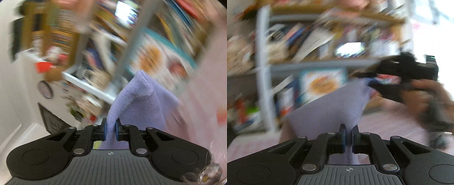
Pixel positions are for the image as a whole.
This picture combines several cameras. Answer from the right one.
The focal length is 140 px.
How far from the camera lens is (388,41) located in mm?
771

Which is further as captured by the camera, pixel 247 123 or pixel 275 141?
pixel 247 123

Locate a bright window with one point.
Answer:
(442, 10)

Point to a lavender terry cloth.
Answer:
(331, 108)

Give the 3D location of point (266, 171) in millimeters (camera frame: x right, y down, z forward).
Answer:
(-37, 38, 52)

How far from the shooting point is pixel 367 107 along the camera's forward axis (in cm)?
78.2

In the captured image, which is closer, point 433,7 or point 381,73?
point 381,73

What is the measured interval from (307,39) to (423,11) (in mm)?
1558

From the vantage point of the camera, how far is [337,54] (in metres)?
0.72

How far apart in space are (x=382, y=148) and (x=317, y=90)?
2.033 feet

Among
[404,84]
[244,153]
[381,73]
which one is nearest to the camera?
[404,84]

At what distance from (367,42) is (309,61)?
0.35 meters

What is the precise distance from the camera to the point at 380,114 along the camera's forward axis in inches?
30.17

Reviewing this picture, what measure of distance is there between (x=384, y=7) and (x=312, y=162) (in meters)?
0.92

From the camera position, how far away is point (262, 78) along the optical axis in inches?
21.20

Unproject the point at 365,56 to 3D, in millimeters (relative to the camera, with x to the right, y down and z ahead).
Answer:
(133, -198, 734)

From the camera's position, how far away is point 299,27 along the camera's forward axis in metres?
0.63

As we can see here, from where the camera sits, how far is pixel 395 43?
782 mm

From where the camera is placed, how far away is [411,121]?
0.60 m
